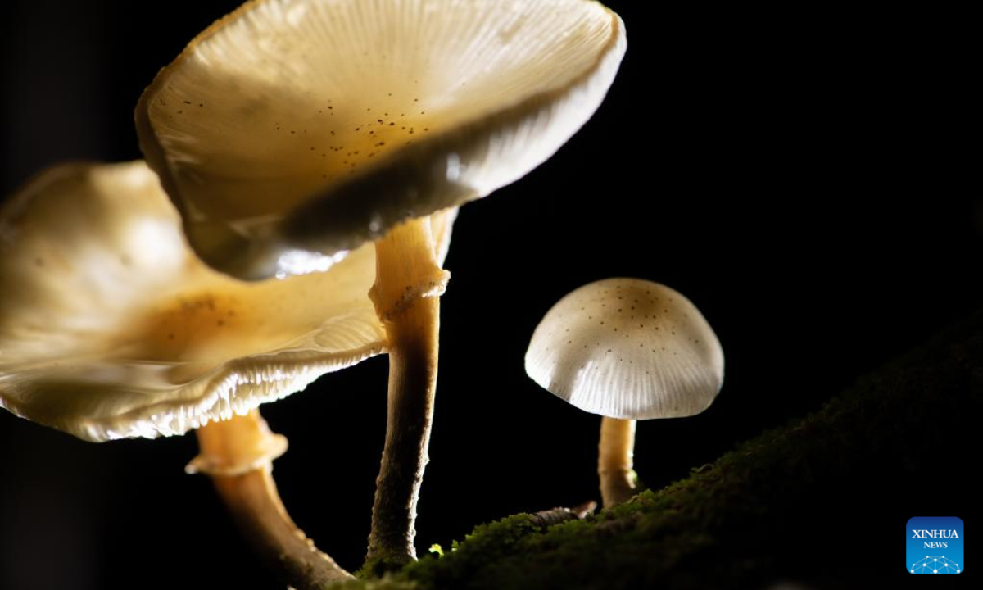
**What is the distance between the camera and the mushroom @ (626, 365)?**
Roughly 15.9 cm

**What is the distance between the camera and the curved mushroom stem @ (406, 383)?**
Roughly 14.5 cm

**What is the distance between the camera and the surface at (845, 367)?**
Roughly 21.6 cm

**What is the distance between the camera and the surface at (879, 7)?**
Roughly 20.7 cm

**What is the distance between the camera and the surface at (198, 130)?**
Roughly 14.1 cm

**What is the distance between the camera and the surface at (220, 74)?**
Roughly 14.1 cm

